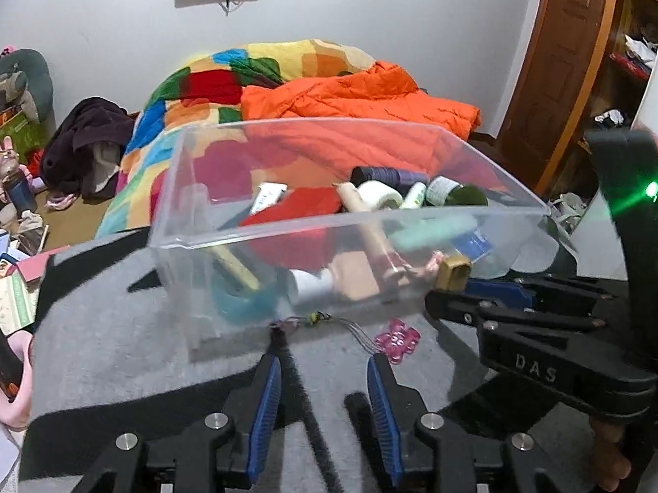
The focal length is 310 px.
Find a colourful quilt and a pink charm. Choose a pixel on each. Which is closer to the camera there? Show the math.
Colourful quilt: at (275, 68), depth ≈ 67.8 cm
Pink charm: at (398, 338), depth ≈ 17.6 cm
Compare the depths: 17.6 < 67.8
Answer: pink charm
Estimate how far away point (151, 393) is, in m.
0.137
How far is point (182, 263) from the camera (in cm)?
11.9
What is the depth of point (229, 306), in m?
0.153
